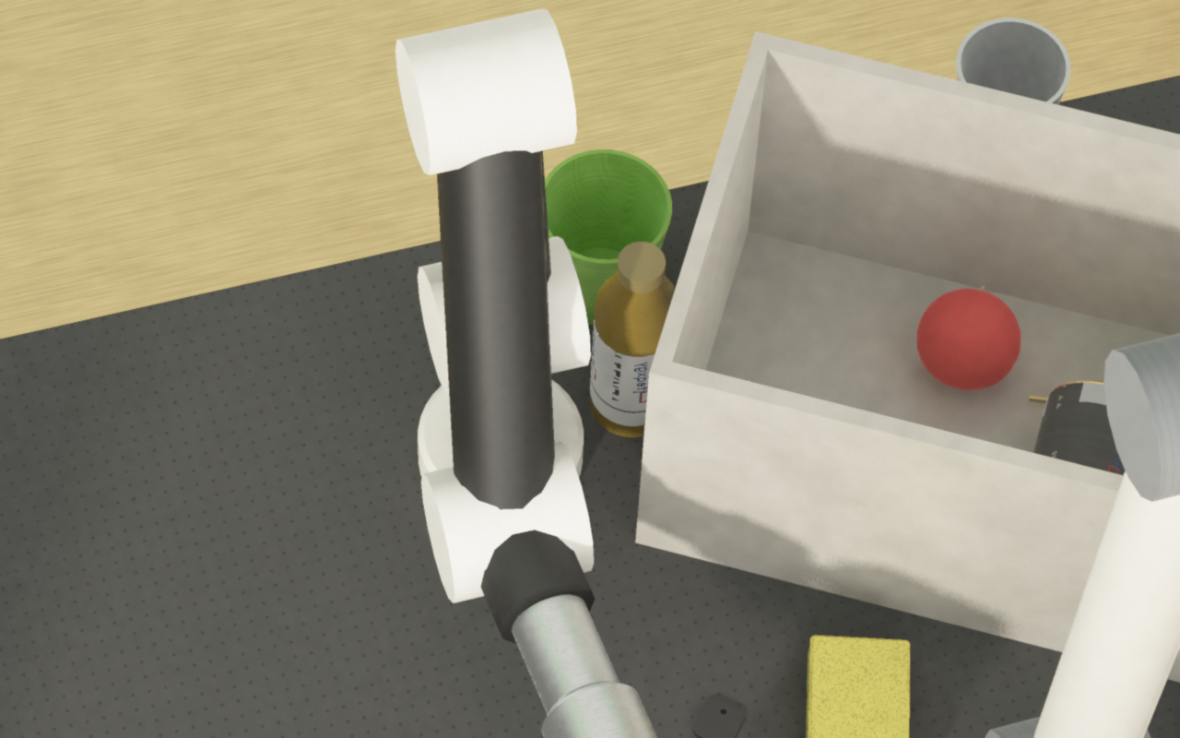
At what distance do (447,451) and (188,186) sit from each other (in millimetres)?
1143

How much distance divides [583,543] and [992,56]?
1.617 feet

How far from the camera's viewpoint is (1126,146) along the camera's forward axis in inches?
109.55

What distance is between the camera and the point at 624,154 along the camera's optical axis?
2.898 meters

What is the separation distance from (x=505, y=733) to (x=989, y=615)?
1.042ft

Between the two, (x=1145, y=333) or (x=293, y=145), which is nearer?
(x=1145, y=333)

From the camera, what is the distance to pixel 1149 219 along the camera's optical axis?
9.333ft

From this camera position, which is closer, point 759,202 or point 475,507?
point 475,507

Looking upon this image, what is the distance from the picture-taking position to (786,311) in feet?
9.698

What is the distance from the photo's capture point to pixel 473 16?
13.287ft

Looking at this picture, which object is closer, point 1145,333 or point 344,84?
point 1145,333

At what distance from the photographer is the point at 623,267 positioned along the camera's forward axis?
9.080 ft

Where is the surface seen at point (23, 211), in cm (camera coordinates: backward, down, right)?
(-393.1, -14.0, -50.3)

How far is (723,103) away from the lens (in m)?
4.010

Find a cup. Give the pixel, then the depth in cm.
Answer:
(605, 212), 294.6 cm

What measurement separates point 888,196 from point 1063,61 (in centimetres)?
15.3

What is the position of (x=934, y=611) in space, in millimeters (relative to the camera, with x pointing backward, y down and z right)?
(-2838, 155, 221)

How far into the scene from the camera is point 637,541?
286.8 cm
